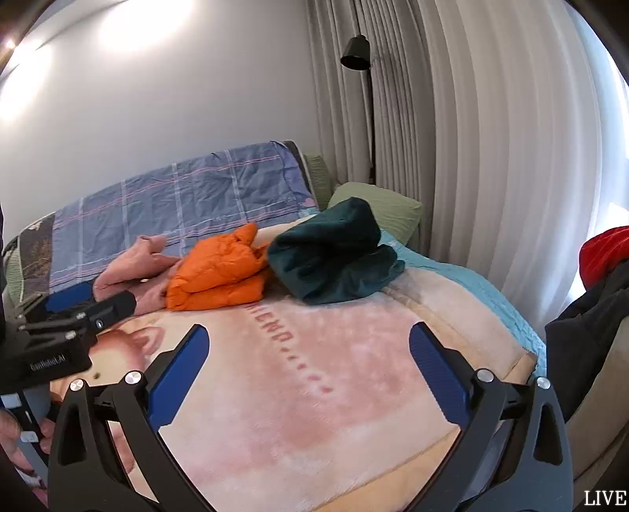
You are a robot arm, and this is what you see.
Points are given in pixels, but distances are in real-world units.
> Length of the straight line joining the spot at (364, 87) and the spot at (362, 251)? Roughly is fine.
Roughly 1.03 meters.
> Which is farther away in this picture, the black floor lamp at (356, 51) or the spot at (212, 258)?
The black floor lamp at (356, 51).
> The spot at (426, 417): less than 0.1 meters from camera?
No.
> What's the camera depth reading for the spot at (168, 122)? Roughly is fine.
Roughly 1.08 meters.
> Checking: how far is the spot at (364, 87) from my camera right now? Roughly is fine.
Roughly 1.00 meters.
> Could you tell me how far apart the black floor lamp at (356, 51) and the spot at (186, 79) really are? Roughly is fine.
Roughly 1.02 meters.
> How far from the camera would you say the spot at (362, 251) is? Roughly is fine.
Roughly 0.46 meters.
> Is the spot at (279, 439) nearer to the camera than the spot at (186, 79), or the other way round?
The spot at (279, 439).
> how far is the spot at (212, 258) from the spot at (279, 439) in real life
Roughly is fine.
Roughly 0.37 meters.
